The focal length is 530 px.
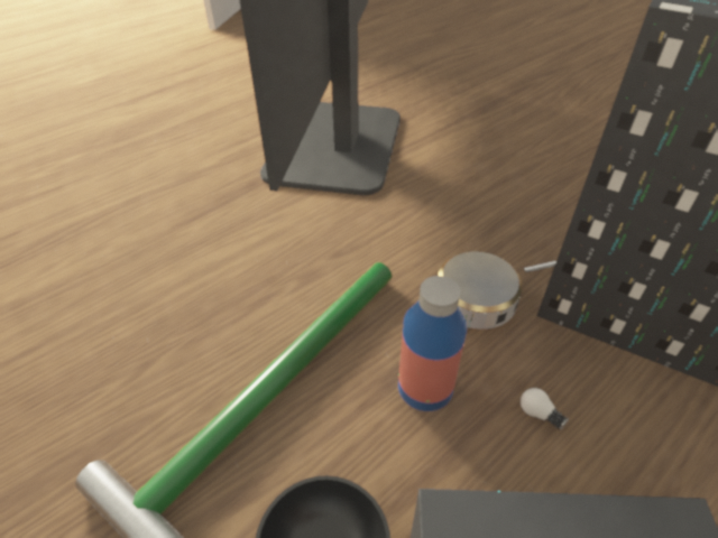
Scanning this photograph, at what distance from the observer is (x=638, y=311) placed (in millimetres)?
481

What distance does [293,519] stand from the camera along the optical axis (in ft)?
1.31

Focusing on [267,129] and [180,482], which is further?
[267,129]

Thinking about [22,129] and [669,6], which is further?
[22,129]

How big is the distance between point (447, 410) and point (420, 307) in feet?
0.40

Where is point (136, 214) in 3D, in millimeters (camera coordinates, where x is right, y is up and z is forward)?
(-282, 69, 671)

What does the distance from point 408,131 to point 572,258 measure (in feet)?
1.30

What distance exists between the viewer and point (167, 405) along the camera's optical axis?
481 millimetres

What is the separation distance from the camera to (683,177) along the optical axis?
38.7cm

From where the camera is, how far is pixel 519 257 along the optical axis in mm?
612

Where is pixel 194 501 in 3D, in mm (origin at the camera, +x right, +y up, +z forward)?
(-130, -185, 421)

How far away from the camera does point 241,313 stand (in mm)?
556

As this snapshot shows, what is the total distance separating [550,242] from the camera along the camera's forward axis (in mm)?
629

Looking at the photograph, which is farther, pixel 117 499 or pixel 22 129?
pixel 22 129

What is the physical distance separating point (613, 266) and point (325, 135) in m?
0.46

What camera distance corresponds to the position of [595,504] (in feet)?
1.06

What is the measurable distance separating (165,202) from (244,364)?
0.946 feet
